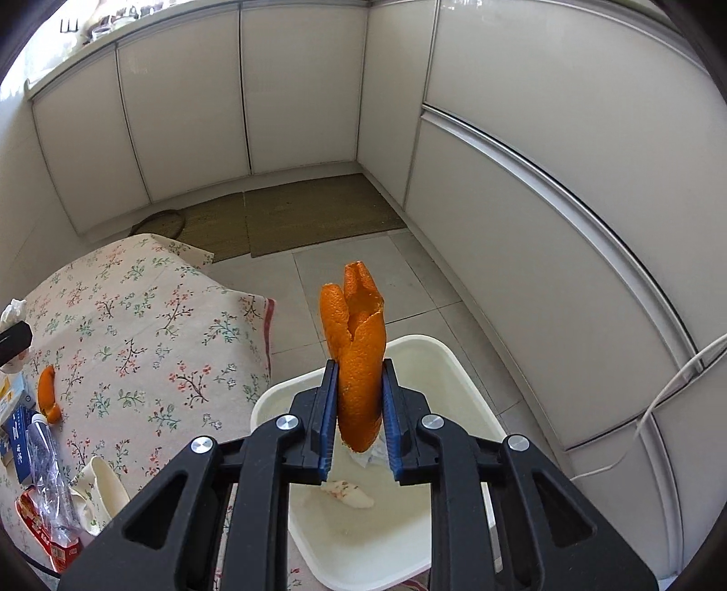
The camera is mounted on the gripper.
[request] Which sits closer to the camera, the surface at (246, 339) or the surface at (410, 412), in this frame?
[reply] surface at (410, 412)
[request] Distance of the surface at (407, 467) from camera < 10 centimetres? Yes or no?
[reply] yes
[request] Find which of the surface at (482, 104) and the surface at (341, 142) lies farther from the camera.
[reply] surface at (341, 142)
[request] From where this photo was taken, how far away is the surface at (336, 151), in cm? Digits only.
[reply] 93.9
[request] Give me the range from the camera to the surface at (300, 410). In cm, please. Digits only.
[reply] 8.6
